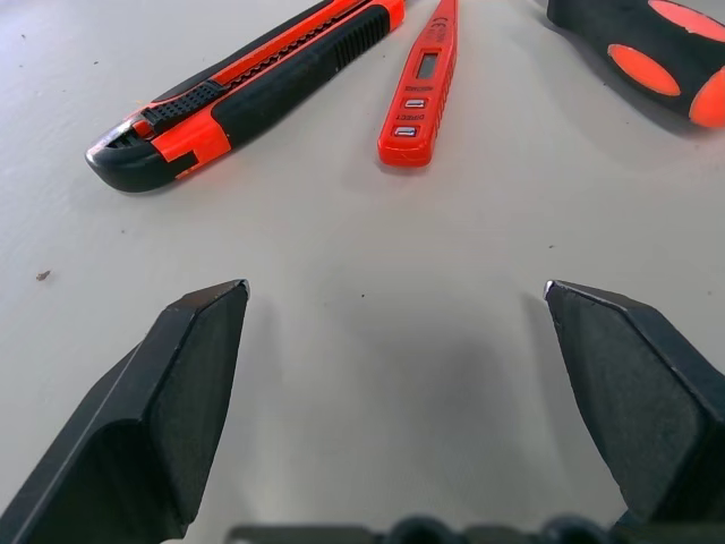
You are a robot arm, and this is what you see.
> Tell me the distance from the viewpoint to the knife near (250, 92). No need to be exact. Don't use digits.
Fifteen centimetres.
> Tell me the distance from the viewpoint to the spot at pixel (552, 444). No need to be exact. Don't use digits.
Ten centimetres.
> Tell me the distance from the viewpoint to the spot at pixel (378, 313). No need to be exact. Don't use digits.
Twelve centimetres.
